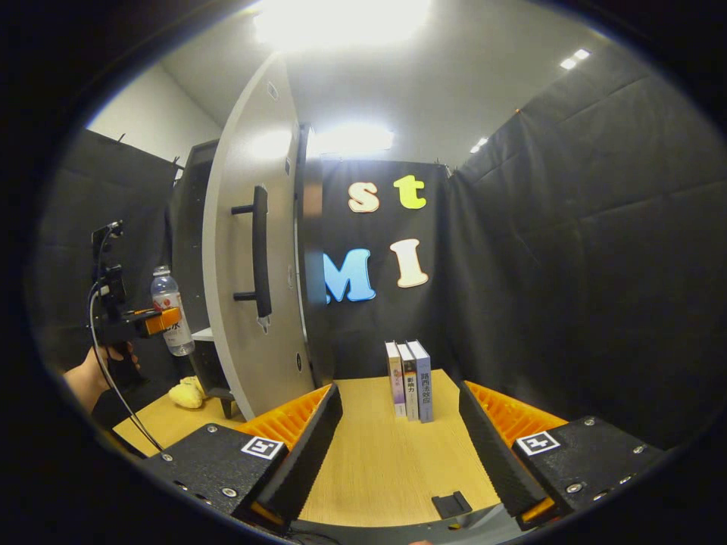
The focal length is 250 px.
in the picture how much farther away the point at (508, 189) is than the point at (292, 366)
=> 16.4 inches
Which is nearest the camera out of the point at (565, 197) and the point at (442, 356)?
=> the point at (565, 197)
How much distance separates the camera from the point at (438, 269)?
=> 49.2 inches
